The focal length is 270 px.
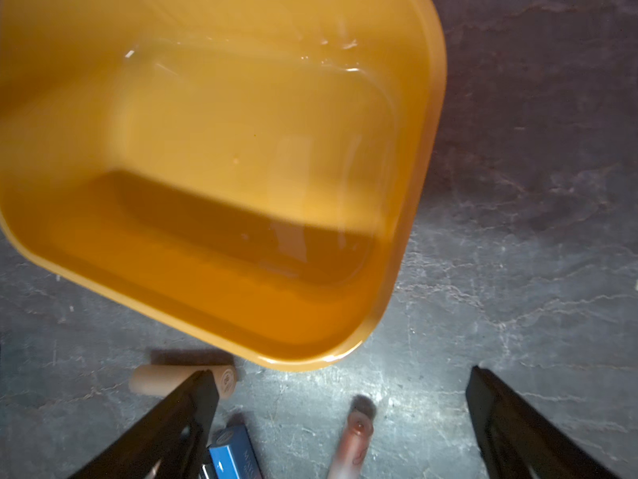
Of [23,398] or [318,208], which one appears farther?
[23,398]

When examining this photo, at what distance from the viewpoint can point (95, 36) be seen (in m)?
0.188

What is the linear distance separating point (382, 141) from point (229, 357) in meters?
0.185

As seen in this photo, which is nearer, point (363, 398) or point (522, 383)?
point (522, 383)

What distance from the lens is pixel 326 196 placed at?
0.173 meters

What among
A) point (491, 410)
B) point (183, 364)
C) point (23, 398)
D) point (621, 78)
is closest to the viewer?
point (491, 410)

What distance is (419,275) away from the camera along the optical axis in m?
0.160

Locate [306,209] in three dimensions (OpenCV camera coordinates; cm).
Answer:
(-0.7, -1.9, 17.8)

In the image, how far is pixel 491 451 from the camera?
8.1 centimetres

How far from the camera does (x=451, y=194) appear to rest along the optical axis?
15.3cm

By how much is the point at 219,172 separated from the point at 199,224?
0.040 m

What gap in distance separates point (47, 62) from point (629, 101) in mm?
332

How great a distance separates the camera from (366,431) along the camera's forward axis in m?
0.176

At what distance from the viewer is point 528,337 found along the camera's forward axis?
0.145 meters

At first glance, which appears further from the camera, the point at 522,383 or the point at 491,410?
the point at 522,383

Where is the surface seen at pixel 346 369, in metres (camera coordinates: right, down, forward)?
(0.020, 0.082, 0.183)

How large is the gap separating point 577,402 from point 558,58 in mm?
175

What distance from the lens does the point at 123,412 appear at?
26.1cm

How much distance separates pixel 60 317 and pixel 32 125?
0.182m

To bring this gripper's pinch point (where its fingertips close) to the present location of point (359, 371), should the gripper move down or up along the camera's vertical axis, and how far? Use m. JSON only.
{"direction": "down", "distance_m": 0.033}

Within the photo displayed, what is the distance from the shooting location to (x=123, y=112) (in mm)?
217

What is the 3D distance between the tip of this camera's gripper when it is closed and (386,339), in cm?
8.5

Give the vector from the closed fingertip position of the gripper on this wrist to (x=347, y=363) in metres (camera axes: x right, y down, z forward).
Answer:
(0.013, 0.029, 0.086)

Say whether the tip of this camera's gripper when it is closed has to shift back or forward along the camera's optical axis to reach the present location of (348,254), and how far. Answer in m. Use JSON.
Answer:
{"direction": "forward", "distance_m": 0.076}

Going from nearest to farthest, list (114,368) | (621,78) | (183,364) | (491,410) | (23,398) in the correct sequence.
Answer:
(491,410) → (621,78) → (183,364) → (114,368) → (23,398)

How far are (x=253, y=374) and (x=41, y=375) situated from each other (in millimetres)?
248

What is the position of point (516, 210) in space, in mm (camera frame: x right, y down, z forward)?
(112, -15, 143)
